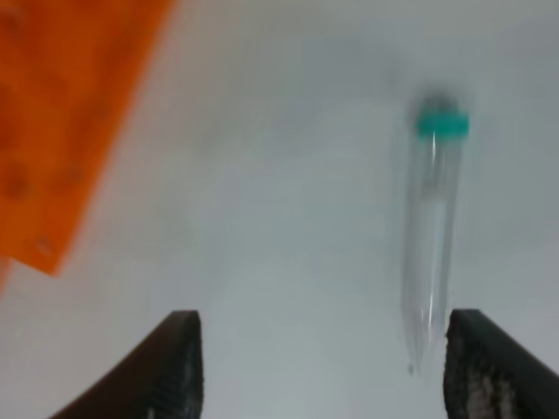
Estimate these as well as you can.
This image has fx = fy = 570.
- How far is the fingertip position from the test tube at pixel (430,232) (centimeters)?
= 14.4
